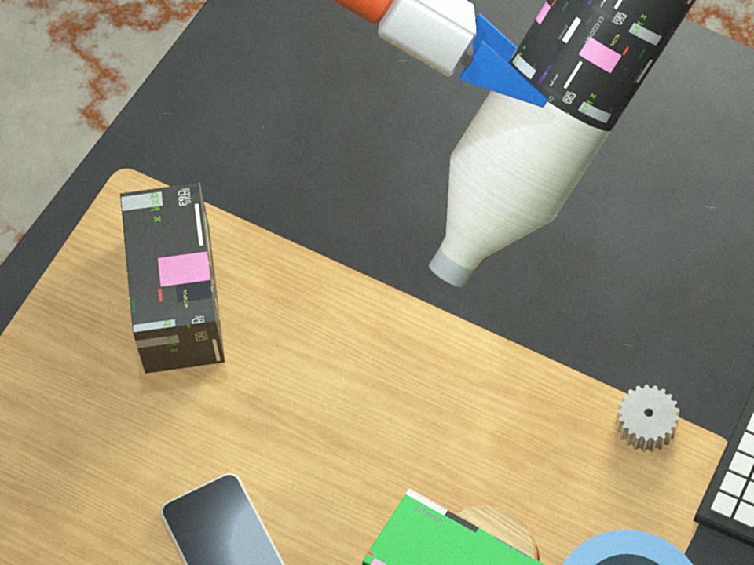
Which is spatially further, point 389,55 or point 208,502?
point 389,55

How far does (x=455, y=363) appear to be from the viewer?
5.297 feet

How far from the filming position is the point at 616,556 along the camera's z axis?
1.49 meters

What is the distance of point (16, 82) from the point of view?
2.78m

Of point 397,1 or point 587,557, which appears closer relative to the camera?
point 397,1

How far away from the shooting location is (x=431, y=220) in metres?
1.68

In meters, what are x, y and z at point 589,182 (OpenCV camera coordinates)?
(0.185, -0.087, 1.695)

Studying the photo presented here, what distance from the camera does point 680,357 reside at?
5.289ft

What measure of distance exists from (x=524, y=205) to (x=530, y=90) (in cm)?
8.5

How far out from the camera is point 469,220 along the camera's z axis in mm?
1394

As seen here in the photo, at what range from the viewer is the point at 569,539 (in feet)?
5.05

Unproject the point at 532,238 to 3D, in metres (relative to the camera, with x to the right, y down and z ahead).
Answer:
(0.134, -0.037, 1.670)

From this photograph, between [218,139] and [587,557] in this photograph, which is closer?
[587,557]

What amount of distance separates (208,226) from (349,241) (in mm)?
121

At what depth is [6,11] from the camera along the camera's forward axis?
9.327 ft

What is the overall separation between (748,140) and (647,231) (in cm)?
13.1

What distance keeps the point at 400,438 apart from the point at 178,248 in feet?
0.78
